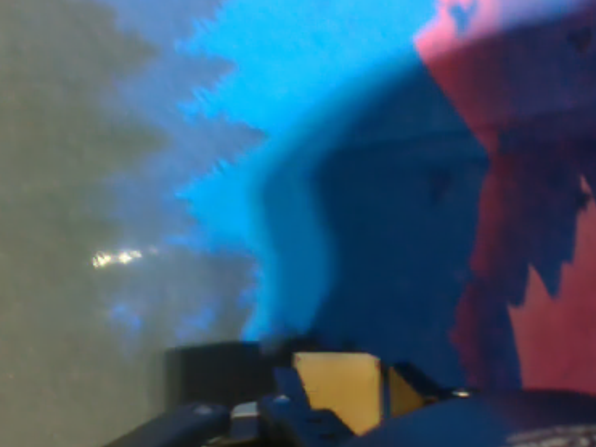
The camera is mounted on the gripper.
What's the depth of the spot at (497,87) in this frame?
A) 0.124 metres B) 0.253 metres
Answer: B
Distance of the spot at (243,377) from the lens?
A) 0.242 metres B) 0.403 metres
Answer: A
is the camera less than 0.4 metres away from the spot at (167,217)
A) Yes B) No
Answer: A
Compute the depth of the spot at (16,414) in camera coordinates.
A) 0.140 metres B) 0.085 metres C) 0.379 metres D) 0.230 metres
Answer: D
Need depth of the spot at (206,143) from the camera.
A) 0.338 metres B) 0.669 metres C) 0.476 metres D) 0.240 metres
Answer: D
Please tell me the depth of the spot at (426,330) as seen from the camera.
A) 0.147 metres B) 0.427 metres C) 0.086 metres D) 0.250 metres
Answer: D
Give the depth of the spot at (142,396) relative to the camera.
A) 0.236 metres B) 0.125 metres
Answer: A
